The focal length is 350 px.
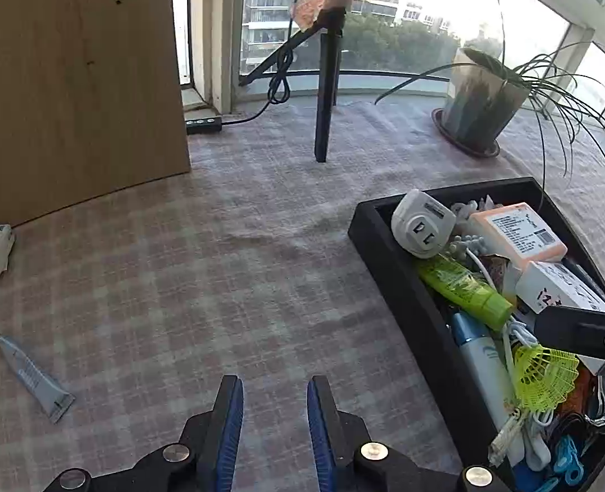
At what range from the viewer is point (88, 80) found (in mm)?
249

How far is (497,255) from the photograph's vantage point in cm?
30.2

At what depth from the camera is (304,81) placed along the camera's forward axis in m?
0.505

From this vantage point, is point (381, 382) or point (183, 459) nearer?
point (183, 459)

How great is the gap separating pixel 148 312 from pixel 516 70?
1.968ft

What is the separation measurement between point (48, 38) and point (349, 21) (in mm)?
429

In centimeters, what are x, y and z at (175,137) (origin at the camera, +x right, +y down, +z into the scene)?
(-13.0, -11.7, 33.4)

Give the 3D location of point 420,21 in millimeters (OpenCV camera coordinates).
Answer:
(214, -407, 497)

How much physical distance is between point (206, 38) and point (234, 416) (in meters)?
0.419

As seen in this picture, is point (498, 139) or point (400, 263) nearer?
point (400, 263)

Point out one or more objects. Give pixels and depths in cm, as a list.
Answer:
- black tray (411, 300): 27.2 cm
- yellow shuttlecock (545, 376): 22.2 cm
- small grey tube (31, 378): 20.4 cm
- white plug adapter (421, 222): 27.1 cm
- green tube (465, 283): 27.5 cm

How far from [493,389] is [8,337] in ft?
1.394

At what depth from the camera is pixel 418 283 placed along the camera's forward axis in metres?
0.270

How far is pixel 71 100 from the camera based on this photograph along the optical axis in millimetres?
251

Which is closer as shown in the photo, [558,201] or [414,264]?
[414,264]

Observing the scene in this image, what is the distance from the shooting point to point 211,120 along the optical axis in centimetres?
41.2

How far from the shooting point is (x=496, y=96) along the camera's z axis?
0.405 meters

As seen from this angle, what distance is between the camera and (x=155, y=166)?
34.4 centimetres
